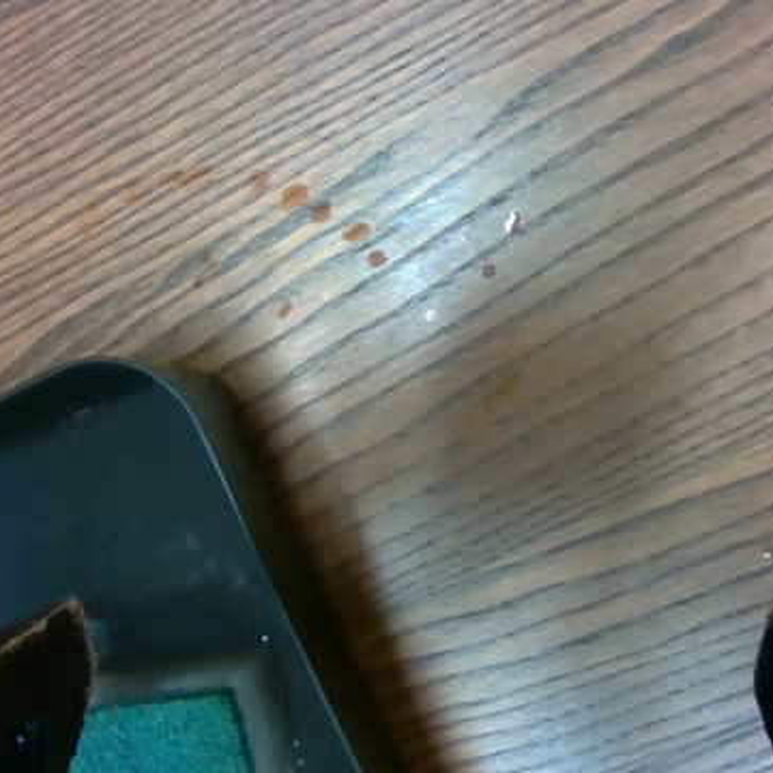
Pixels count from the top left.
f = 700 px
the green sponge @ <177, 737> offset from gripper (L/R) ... Left: 2.6 in
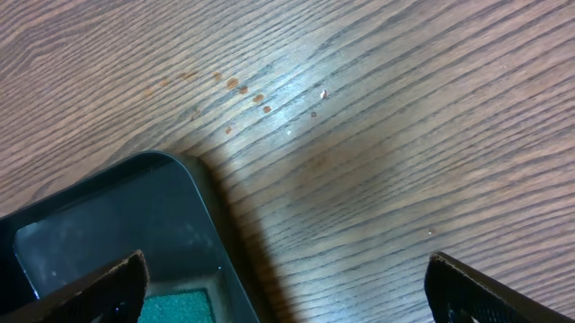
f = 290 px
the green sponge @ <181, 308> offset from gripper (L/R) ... Left: 2.6 in
